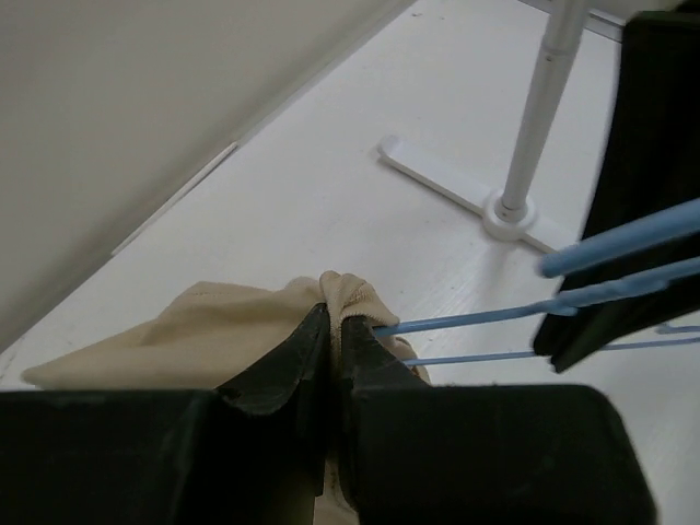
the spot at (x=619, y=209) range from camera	6.3 in
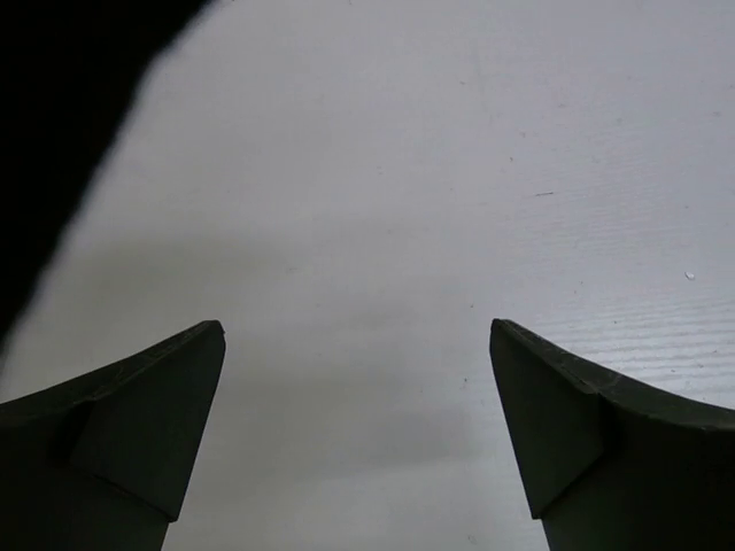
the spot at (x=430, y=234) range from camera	10.1 in
